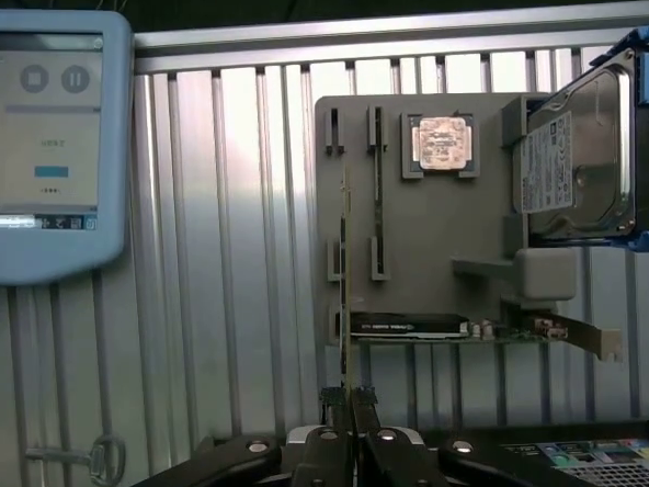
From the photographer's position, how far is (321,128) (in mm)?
378

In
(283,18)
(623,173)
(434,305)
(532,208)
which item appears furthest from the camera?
(283,18)

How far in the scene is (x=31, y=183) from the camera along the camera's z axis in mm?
354

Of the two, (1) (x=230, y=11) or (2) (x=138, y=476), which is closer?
(2) (x=138, y=476)

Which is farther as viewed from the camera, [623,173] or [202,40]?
[202,40]

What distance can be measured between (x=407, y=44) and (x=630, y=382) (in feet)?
1.185

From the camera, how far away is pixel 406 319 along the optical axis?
310mm

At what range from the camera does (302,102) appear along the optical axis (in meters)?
0.389

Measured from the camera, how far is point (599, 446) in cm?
34.9

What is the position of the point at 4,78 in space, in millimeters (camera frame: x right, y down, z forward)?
(-266, -138, 358)

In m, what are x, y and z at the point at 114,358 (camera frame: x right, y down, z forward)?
(-0.190, 0.104, 0.385)

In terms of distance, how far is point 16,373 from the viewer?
1.262 feet

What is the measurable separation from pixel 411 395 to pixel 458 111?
250 millimetres

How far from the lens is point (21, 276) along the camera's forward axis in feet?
1.130

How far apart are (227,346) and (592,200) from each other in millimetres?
302

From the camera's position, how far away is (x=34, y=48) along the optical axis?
35.9 centimetres

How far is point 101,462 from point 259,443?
0.370 m

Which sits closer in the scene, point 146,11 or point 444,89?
point 444,89

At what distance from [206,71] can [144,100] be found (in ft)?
0.203

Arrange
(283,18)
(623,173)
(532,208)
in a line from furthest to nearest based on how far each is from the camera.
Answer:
1. (283,18)
2. (532,208)
3. (623,173)

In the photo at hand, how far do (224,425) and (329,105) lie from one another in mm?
299

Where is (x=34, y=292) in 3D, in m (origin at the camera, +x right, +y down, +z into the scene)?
(-0.265, 0.044, 0.387)

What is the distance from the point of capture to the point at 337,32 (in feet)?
1.271
